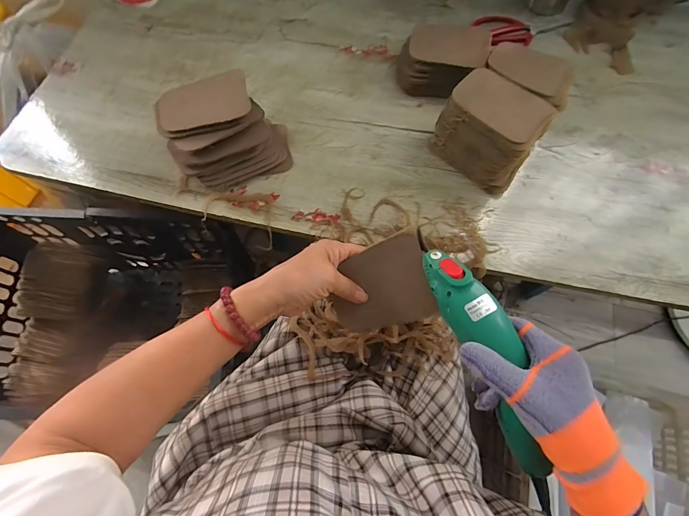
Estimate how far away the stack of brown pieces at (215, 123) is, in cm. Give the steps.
Endpoints: (174, 160), (284, 125)
True span ≈ 15.9 cm
Span in the image = sqrt((284 - 174)^2 + (160 - 125)^2) = 115 px
Focal length ≈ 350 px
Distance = focal length * true span / span in the image = 350 * 15.9 / 115 = 48.4 cm
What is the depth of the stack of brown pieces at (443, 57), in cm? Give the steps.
Endpoints: (395, 61), (486, 61)
True span ≈ 14.9 cm
Span in the image = 486 - 395 = 91 px
Distance = focal length * true span / span in the image = 350 * 14.9 / 91 = 57.3 cm
